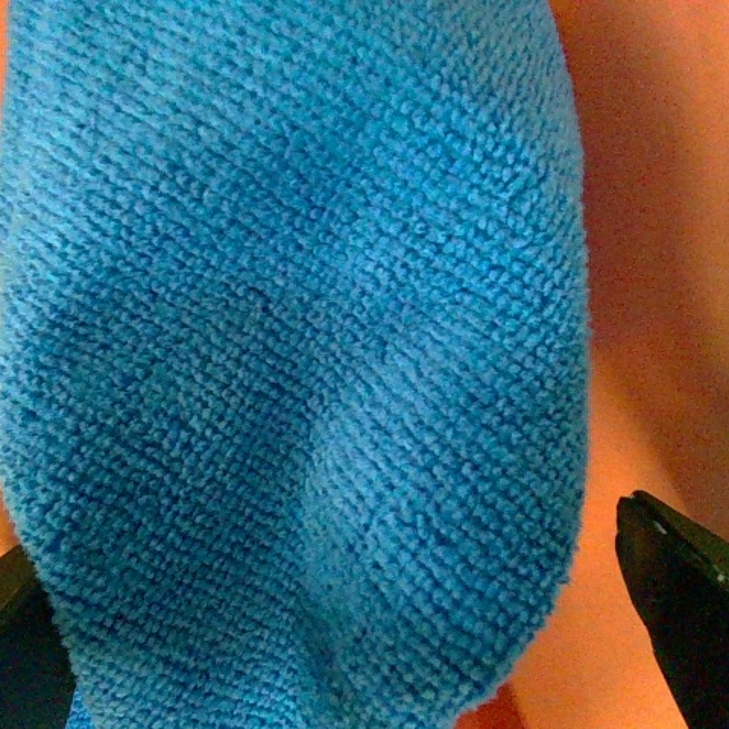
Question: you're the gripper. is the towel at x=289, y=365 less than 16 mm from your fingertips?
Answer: No.

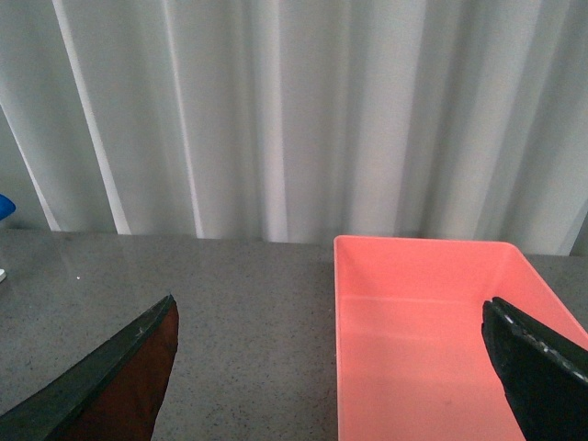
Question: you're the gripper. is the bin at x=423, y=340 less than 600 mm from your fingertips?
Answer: Yes.

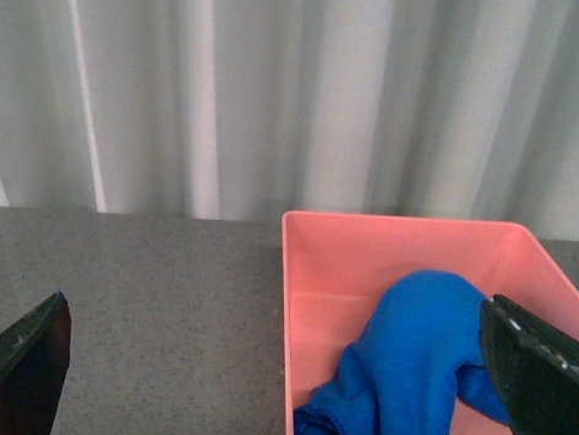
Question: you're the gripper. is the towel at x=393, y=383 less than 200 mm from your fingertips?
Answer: No.

